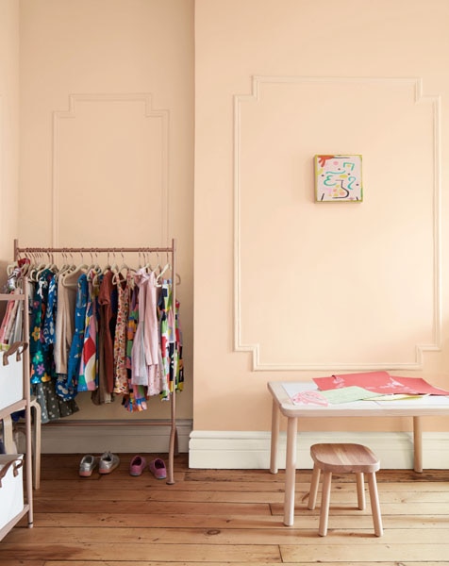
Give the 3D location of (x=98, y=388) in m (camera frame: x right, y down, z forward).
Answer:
(-0.79, 0.66, 3.02)

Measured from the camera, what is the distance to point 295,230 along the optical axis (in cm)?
316

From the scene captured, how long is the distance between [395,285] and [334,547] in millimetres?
1662

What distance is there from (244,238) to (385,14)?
1.74 metres

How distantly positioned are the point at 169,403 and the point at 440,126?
2605 millimetres

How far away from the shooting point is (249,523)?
2391mm

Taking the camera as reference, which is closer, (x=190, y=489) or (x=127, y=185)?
(x=190, y=489)

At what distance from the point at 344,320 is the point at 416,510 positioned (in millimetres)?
1163

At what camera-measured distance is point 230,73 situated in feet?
10.4

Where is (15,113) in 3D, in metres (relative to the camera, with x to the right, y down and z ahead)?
(-1.44, -1.17, 3.33)

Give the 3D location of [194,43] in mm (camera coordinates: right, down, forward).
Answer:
(-200, -1609, 3240)

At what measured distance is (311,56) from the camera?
317cm

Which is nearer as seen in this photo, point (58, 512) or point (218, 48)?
point (58, 512)

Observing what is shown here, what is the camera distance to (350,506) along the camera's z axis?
2570 millimetres

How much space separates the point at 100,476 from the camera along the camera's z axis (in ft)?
9.66

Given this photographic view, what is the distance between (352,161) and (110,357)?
6.49 ft

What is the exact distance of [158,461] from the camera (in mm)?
3008

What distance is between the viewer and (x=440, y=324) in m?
3.15

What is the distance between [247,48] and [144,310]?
184cm

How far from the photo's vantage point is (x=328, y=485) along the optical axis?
2232 millimetres

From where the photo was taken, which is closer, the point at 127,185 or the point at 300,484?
the point at 300,484
